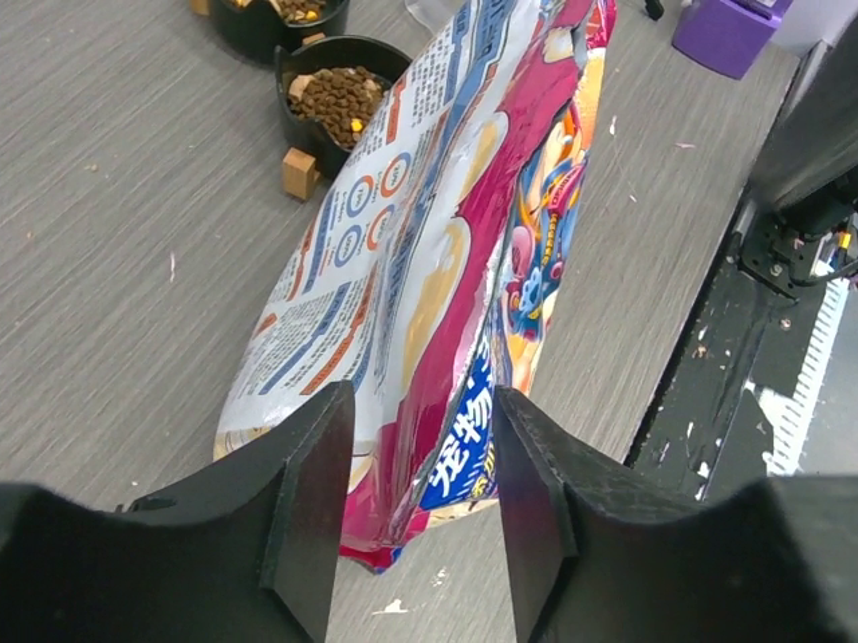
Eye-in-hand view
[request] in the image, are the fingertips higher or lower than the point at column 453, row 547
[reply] In the image, the fingertips appear higher than the point at column 453, row 547.
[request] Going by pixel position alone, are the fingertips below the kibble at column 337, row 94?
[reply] Yes.
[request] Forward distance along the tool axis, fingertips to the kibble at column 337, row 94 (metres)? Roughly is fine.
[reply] Around 0.38m to go.
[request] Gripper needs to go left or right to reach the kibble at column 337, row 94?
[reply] I'm going with left.
